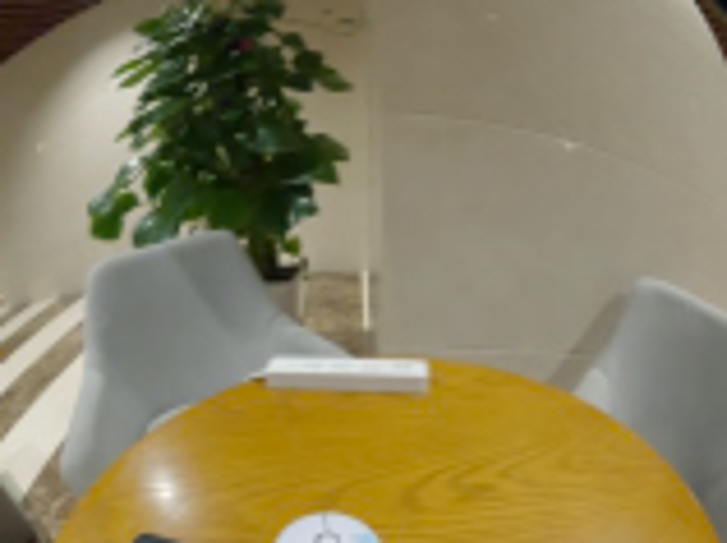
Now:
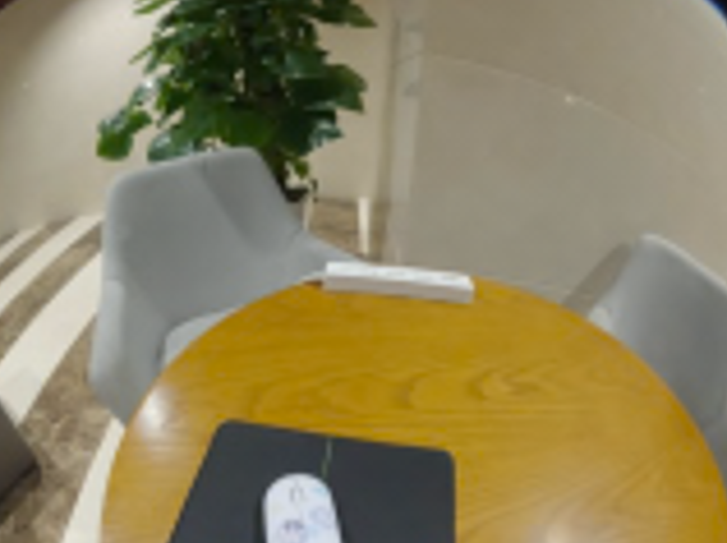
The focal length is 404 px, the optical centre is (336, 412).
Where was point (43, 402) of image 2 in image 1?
[45, 479]
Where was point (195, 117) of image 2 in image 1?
[174, 200]
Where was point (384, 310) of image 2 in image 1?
[326, 408]
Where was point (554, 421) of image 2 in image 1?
[505, 529]
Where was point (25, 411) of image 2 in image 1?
[28, 486]
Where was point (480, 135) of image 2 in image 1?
[451, 197]
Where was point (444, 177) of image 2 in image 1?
[416, 247]
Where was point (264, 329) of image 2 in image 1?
[199, 434]
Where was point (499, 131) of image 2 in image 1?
[470, 189]
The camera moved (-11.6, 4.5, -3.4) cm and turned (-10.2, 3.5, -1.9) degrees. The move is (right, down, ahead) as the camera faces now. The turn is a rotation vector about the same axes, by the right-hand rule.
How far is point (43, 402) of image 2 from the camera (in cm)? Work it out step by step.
In image 1: (45, 479)
Lens distortion: too large to triangulate
Estimated depth ≈ 142.4 cm
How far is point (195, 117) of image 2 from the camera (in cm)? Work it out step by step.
In image 1: (174, 200)
Lens distortion: too large to triangulate
Estimated depth ≈ 95.0 cm
